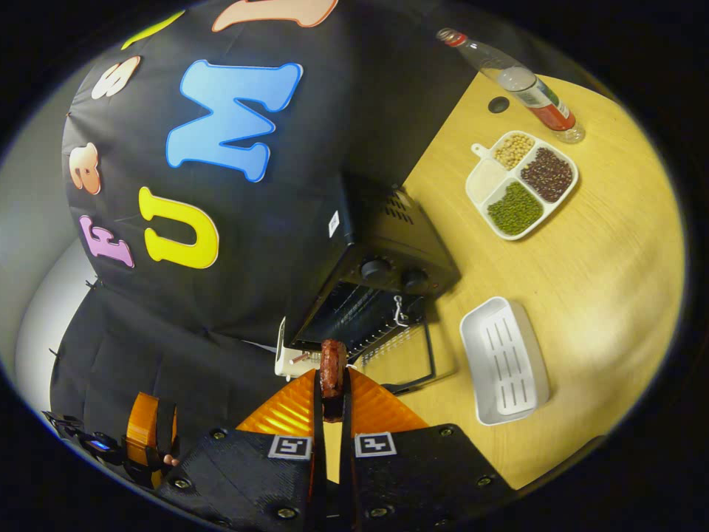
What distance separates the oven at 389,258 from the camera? 11.2 inches
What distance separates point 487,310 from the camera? 9.5 inches
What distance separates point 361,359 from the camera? 21.3 inches
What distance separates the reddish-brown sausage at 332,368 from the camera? 4.1 inches
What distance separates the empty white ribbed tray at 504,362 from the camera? 8.1 inches
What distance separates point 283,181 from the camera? 19.9 inches
